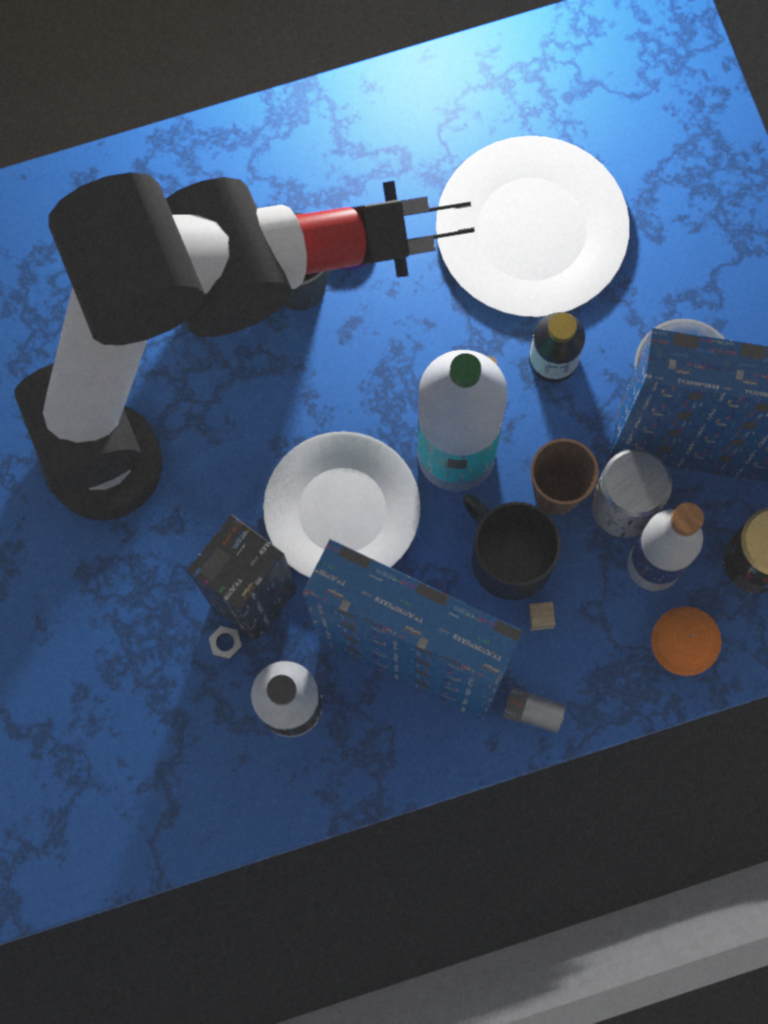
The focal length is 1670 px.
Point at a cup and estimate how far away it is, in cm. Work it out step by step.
Location: (562, 475)
Endpoints: (564, 439), (564, 513)
Apparent size = 513 - 439 = 74 px
Real size ≈ 8.1 cm
Distance from the camera = focal length * real size / apparent size = 1670 * 8.1 / 74 = 182.8 cm
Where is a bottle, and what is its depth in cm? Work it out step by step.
Location: (460, 419)
Endpoints: (418, 418), (502, 422)
Apparent size = sqrt((502 - 418)^2 + (422 - 418)^2) = 84 px
Real size ≈ 8.6 cm
Distance from the camera = focal length * real size / apparent size = 1670 * 8.6 / 84 = 171.0 cm
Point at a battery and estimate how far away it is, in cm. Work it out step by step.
Location: (534, 710)
Endpoints: (507, 702), (562, 719)
Apparent size = sqrt((562 - 507)^2 + (719 - 702)^2) = 58 px
Real size ≈ 6.0 cm
Distance from the camera = focal length * real size / apparent size = 1670 * 6.0 / 58 = 172.8 cm
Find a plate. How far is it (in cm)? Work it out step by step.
Location: (533, 226)
Endpoints: (436, 226), (628, 226)
Apparent size = 628 - 436 = 192 px
Real size ≈ 22.1 cm
Distance from the camera = focal length * real size / apparent size = 1670 * 22.1 / 192 = 192.2 cm
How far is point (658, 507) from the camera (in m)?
1.75
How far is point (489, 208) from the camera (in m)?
1.94
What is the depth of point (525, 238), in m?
1.93
